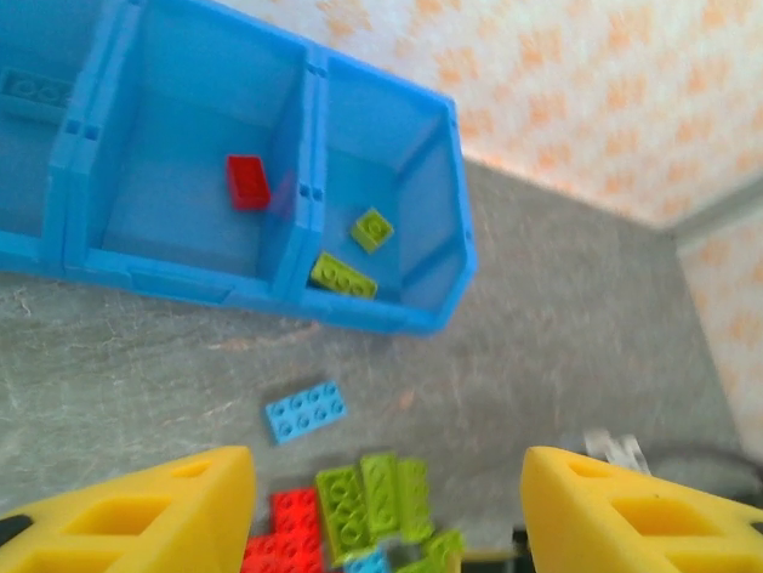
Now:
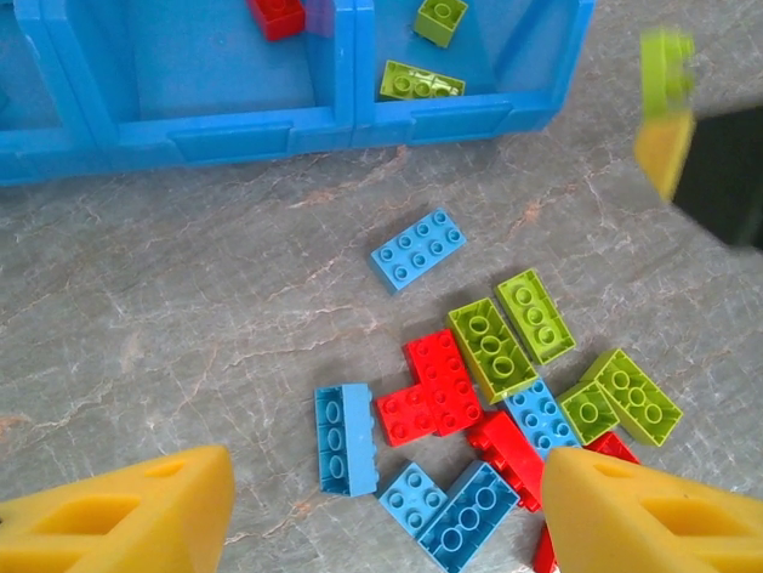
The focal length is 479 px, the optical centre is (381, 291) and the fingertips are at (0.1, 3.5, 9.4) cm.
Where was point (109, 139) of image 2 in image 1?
[77, 261]
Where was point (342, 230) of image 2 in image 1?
[247, 378]
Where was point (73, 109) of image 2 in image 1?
[57, 232]
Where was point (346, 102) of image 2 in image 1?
[282, 284]
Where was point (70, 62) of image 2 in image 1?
[74, 201]
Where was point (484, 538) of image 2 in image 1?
out of view
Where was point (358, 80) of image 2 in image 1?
[296, 272]
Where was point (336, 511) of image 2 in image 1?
out of view
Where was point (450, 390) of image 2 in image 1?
[300, 546]
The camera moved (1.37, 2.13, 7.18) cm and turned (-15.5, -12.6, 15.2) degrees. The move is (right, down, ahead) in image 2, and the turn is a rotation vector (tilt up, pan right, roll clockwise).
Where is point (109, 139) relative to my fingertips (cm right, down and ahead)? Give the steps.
In image 1: (77, 261)
Lens distortion: small
Without the rotation = (77, 261) rotated by (15.5, 12.6, -15.2) degrees = (187, 201)
Disparity in x = 187 - 109 = 78 px
Pixels from centre = 187 - 381 = -194 px
Depth = (focal length · move right - pixels from centre · move ahead) / disparity = (479 · 1.37 - (-194) · 7.18) / 78 = (656.23 - (-1392.92)) / 78 = 2049.15 / 78 = 26.3 cm
Right of the camera ≈ -15.1 cm
Down from the camera ≈ -8.5 cm
Offset = (right, down, depth) - fingertips = (-15.1, -8.5, 26.3) - (0.1, 3.5, 9.4) = (-15.2, -12.0, 16.9) cm
Is that point where the fingertips would close? no
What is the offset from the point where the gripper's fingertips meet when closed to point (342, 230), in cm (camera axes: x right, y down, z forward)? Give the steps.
In image 1: (247, 378)
Lens distortion: small
Without the rotation = (247, 378) rotated by (15.5, 12.6, -15.2) degrees = (366, 265)
Disparity in y = 265 - 230 = 35 px
Pixels from centre = 265 - 291 = -26 px
Depth = (focal length · move down - pixels from centre · move ahead) / disparity = (479 · 2.13 - (-26) · 7.18) / 35 = (1020.27 - (-186.68)) / 35 = 1206.95 / 35 = 34.5 cm
Right of the camera = (x - centre x) · depth / focal length = (342 - 381) · 34.5 / 479 = -2.8 cm
Down from the camera = (y - centre y) · depth / focal length = (230 - 291) · 34.5 / 479 = -4.4 cm
Offset = (right, down, depth) - fingertips = (-2.8, -4.4, 34.5) - (0.1, 3.5, 9.4) = (-2.9, -7.9, 25.1) cm
Is that point where the fingertips would close? no
